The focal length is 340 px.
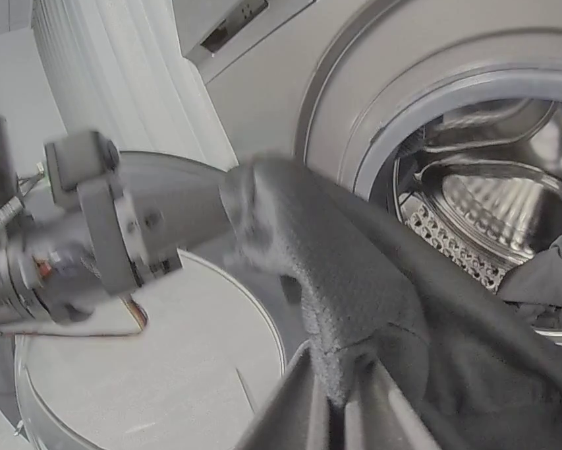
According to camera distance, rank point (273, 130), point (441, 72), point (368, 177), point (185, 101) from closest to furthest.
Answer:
1. point (441, 72)
2. point (368, 177)
3. point (273, 130)
4. point (185, 101)

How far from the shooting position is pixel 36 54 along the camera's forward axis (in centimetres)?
322.5

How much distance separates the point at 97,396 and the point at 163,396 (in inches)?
3.23

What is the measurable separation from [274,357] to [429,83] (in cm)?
32.1

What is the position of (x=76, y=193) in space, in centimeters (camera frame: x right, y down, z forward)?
(-11.4, -1.4, 17.9)

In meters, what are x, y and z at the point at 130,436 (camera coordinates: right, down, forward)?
(-0.192, 0.270, 0.397)

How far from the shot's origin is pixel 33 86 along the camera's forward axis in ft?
10.634

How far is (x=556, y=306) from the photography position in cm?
36.4

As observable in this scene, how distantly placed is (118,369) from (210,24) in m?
0.389

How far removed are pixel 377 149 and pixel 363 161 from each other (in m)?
0.022

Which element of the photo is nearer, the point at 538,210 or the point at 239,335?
the point at 239,335

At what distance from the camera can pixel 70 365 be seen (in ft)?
1.203

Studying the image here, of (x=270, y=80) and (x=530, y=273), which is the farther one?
(x=530, y=273)

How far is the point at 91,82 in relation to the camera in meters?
2.262

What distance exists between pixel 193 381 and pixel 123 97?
6.446 feet

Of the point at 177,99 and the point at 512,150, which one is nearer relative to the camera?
the point at 512,150

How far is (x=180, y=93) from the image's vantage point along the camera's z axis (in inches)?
54.71

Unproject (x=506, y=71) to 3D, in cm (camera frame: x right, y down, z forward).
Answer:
(13.5, -8.8, 16.3)

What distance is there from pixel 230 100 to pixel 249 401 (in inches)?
13.84

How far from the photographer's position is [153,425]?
0.397 m

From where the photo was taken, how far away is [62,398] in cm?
37.6

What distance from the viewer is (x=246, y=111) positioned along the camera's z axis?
0.363 metres

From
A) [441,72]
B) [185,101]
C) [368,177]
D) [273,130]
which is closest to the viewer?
[441,72]
